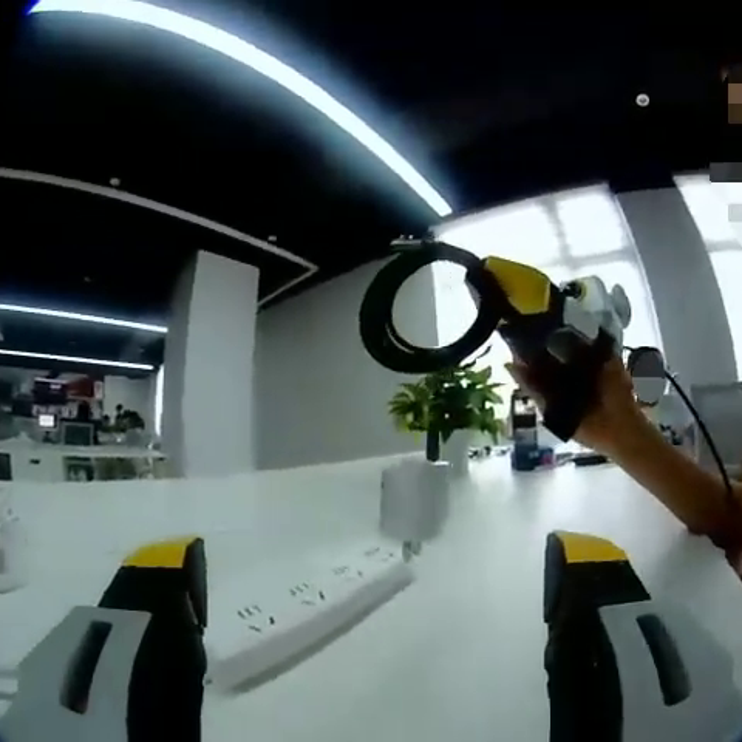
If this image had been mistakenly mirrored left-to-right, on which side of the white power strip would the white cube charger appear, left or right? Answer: left
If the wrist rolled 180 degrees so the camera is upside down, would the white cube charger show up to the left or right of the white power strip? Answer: left
